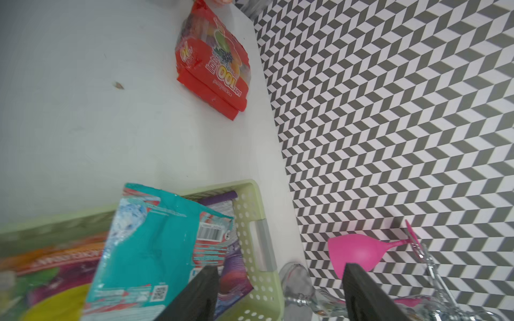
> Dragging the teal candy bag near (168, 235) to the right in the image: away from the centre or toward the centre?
toward the centre
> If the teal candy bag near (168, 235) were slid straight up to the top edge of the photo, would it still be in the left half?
yes
